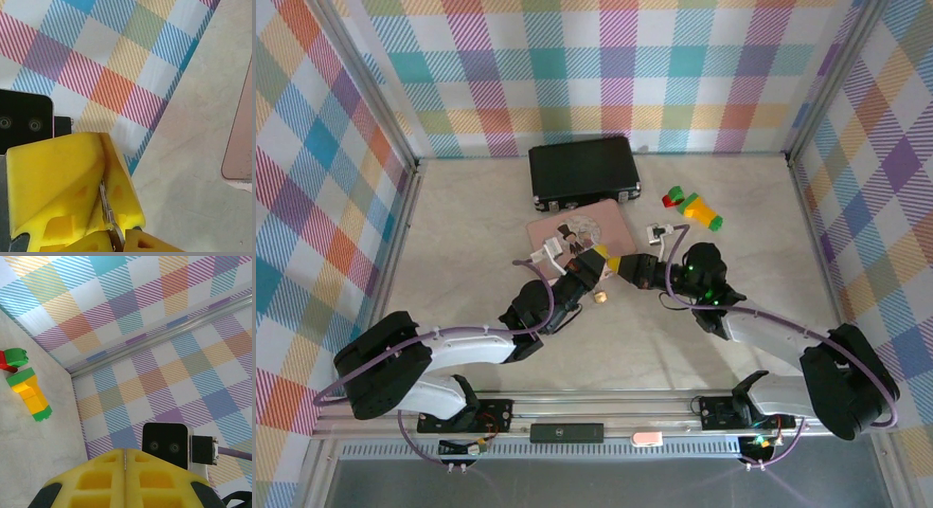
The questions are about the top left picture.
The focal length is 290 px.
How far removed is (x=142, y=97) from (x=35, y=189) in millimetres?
667

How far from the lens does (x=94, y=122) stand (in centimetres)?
72.0

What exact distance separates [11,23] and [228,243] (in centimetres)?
60.9

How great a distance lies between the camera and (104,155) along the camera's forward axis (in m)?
0.091

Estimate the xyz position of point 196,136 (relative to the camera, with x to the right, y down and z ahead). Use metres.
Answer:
(0.123, 0.018, 0.511)

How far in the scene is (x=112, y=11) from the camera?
0.699 metres

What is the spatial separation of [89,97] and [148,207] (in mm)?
307

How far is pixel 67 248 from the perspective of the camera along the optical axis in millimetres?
76

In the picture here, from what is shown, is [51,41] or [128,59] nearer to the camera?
[51,41]

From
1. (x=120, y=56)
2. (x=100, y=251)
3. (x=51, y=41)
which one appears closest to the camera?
(x=100, y=251)

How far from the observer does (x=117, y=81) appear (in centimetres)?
72.4

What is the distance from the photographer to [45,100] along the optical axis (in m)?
0.185

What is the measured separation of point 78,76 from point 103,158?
62.9 cm

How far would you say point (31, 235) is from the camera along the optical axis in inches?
3.41

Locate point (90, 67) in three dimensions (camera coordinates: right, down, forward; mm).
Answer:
(-87, -141, 702)

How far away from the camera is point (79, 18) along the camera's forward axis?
2.232 ft

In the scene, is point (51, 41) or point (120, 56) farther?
point (120, 56)

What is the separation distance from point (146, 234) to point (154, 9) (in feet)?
2.362

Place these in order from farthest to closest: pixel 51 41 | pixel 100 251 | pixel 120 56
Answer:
pixel 120 56 → pixel 51 41 → pixel 100 251

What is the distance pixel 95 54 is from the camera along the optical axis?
700mm

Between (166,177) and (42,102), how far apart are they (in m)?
0.393

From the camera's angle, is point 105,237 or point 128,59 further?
point 128,59

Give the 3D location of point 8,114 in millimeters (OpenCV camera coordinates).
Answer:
(-71, -7, 171)
